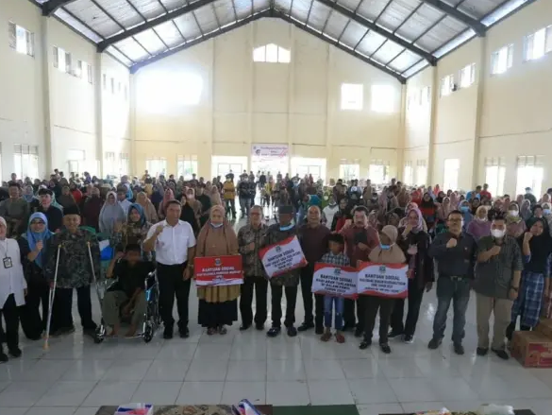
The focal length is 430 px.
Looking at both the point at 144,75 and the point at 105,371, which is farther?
the point at 144,75

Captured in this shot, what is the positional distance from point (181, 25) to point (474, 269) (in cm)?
2055

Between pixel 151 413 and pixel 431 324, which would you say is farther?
pixel 431 324

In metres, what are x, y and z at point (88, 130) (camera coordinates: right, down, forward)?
(-8.51, -3.47, 19.82)

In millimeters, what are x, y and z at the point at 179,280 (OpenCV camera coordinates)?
(-1186, 898, 5383)

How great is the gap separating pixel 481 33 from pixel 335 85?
32.3ft

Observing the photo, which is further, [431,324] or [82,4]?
[82,4]

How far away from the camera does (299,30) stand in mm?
24699

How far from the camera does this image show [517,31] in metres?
14.6

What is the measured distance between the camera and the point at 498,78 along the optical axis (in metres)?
16.1

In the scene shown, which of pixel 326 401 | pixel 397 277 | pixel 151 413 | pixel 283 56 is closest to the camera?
pixel 151 413

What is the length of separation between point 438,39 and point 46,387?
20100 mm

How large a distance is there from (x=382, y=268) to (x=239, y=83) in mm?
21785

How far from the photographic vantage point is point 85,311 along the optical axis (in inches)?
215

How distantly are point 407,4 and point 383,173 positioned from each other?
37.6 feet

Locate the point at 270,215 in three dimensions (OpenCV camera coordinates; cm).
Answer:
(-22, 30, 1702)

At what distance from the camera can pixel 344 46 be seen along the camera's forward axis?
24.8m

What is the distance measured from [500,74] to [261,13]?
44.7ft

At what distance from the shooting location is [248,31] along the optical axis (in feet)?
80.9

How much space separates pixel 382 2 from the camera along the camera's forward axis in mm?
17731

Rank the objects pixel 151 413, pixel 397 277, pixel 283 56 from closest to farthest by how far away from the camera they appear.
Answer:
pixel 151 413, pixel 397 277, pixel 283 56

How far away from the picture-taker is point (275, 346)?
5217 millimetres

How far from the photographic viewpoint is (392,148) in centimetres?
2655
